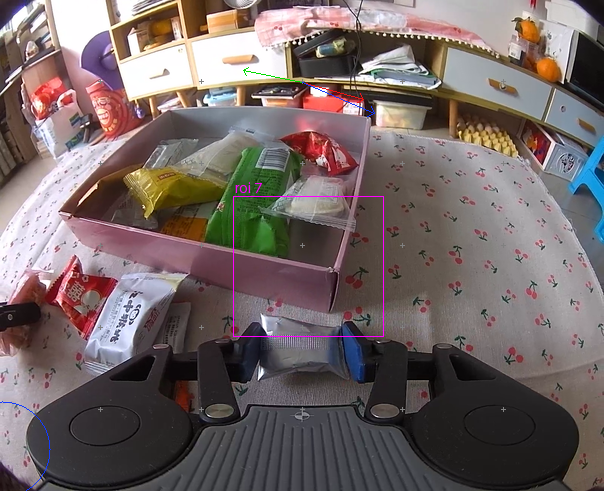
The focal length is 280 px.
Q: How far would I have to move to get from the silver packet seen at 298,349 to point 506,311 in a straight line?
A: 15.6 cm
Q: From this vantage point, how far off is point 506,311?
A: 16.4 cm
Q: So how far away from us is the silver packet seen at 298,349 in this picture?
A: 11.8 cm
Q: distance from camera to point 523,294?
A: 17.0 cm
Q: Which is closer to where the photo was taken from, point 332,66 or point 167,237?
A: point 167,237
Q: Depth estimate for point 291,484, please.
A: 3.7 cm
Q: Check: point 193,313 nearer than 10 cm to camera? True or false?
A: false
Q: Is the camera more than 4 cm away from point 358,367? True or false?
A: true
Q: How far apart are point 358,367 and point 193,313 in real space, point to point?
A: 12.5 cm
